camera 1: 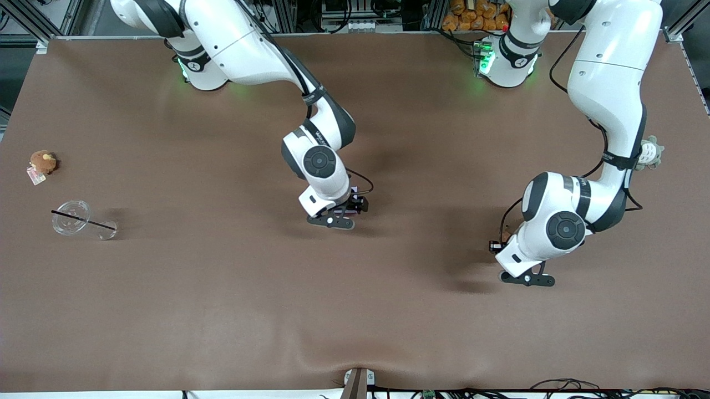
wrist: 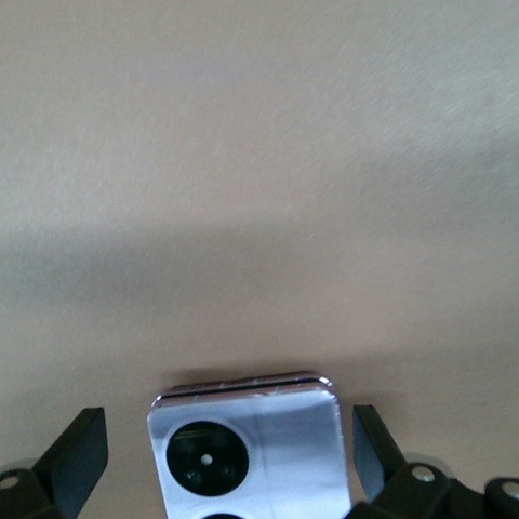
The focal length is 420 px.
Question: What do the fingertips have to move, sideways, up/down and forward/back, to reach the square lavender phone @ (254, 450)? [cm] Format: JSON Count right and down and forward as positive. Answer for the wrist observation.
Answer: {"right_cm": 1.0, "down_cm": 0.8, "forward_cm": -1.2}

